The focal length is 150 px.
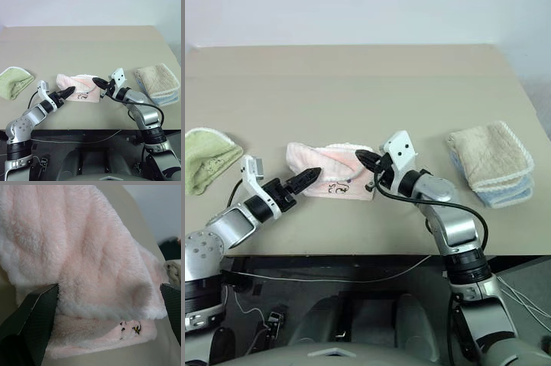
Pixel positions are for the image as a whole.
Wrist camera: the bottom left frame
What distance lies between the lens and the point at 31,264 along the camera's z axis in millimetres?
91

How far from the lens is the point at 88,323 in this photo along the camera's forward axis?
0.299 feet

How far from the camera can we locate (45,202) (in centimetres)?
8.9

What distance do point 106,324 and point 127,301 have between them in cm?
1.9

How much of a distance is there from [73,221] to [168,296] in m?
0.074

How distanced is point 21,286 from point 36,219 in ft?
0.136

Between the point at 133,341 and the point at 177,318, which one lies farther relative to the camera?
the point at 133,341

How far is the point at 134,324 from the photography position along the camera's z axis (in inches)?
6.53

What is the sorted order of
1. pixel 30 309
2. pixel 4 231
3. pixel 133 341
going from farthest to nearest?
pixel 133 341, pixel 4 231, pixel 30 309

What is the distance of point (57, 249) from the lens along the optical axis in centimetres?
9.1

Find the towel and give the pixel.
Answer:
(81,260)

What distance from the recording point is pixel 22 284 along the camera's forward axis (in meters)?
0.093

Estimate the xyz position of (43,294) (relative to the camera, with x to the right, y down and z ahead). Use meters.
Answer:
(-0.024, 0.010, 0.076)

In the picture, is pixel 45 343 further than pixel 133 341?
No

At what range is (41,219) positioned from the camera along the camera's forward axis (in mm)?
87

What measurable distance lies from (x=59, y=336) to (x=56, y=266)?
0.138ft

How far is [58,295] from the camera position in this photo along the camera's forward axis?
94 mm

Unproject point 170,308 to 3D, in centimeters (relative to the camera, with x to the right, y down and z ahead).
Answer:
(4.7, 1.9, 8.6)
